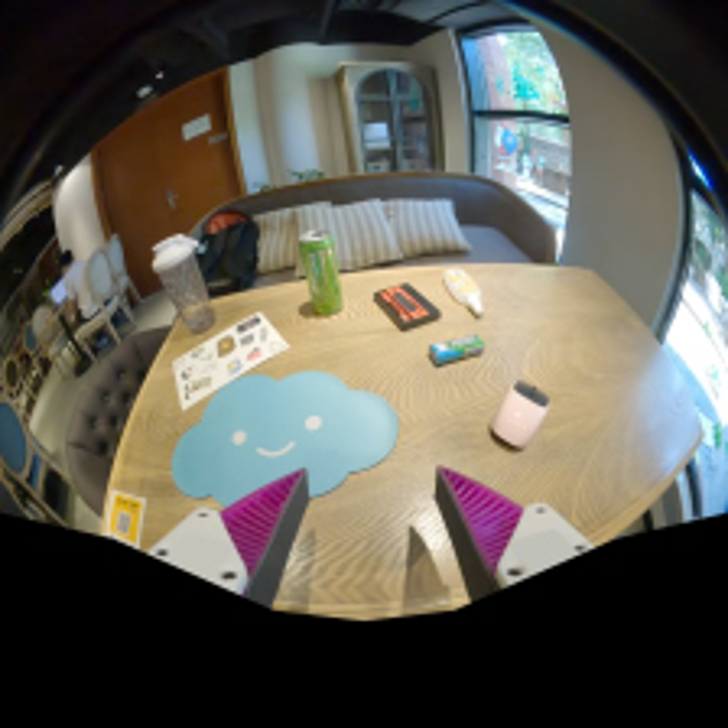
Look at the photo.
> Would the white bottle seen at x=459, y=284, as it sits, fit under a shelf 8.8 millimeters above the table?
No
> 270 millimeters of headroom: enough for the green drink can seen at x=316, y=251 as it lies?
Yes
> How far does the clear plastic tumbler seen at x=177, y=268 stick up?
It's 199 millimeters tall.
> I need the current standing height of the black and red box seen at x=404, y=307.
Its top is 15 millimeters up.
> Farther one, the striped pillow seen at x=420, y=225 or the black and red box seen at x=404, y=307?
The striped pillow sits farther back.
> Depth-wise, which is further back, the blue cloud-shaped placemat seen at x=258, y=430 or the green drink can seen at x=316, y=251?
The green drink can is more distant.
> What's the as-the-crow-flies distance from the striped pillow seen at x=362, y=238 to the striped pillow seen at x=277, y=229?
I'd say 473 millimeters.
